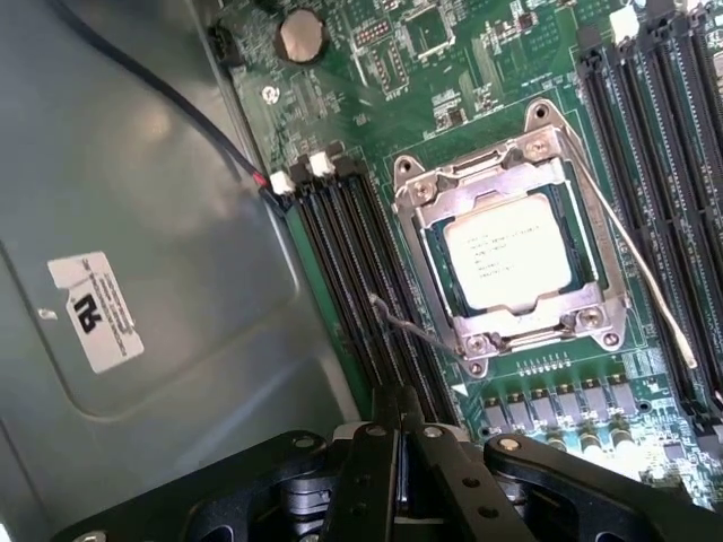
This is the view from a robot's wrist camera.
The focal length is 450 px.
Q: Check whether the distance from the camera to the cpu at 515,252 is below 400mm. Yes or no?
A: yes
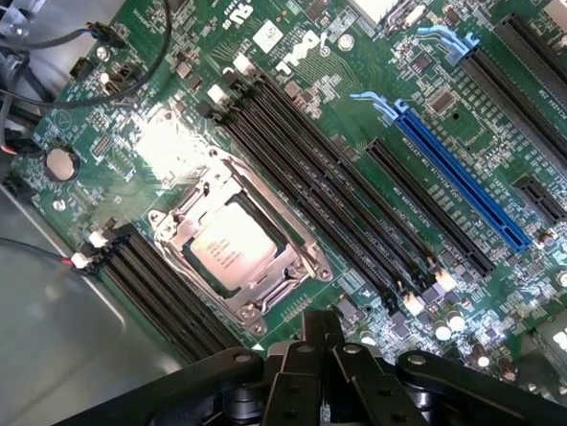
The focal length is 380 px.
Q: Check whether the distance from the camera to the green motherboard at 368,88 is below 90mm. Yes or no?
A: no
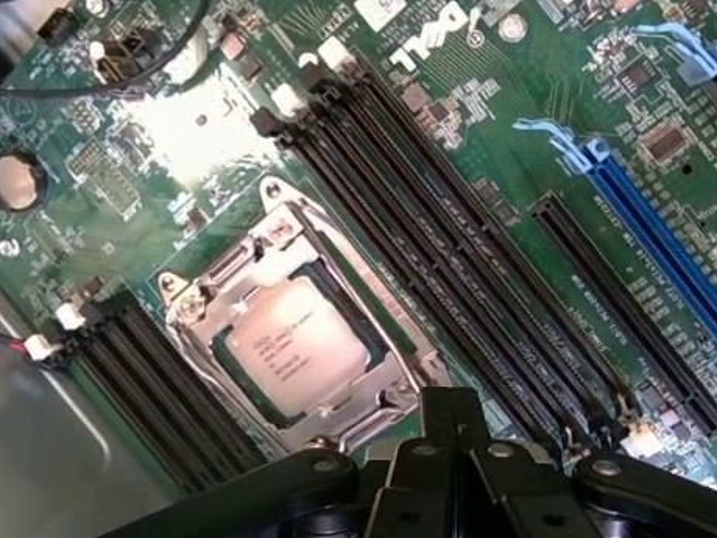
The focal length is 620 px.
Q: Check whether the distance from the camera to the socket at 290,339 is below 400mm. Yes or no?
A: yes
